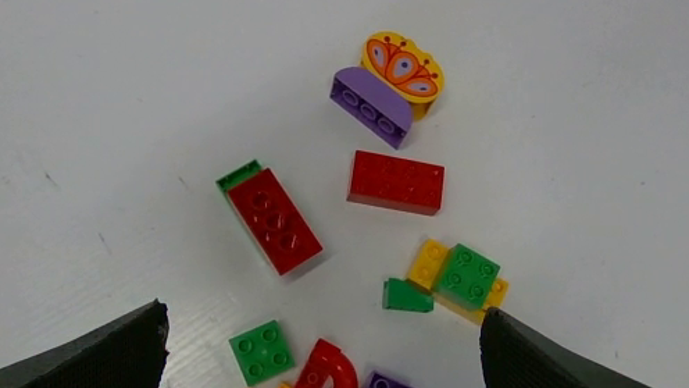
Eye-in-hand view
Lateral offset direction of the purple brick located at (361, 93) relative to the TCP: left or right? Reply in plain English.
Answer:
Relative to my fingers, the purple brick located at (361, 93) is on my right.
Lateral offset direction of the green square located at (263, 352) relative to the TCP: left or right? Reply in plain English.
Answer:
Relative to my fingers, the green square located at (263, 352) is on my left.
How much reach is still needed along the approach axis to get level with the green square located at (263, 352) (inches)? Round it. Reply in plain English.
Answer:
In the pointing direction, the distance still to close between the jaws and the green square located at (263, 352) is 3 in.
What's the range from the camera to the purple brick located at (361, 93) (inches)? Round it. Reply in plain English.
Answer:
Measured from the camera, the purple brick located at (361, 93) is 15 in away.
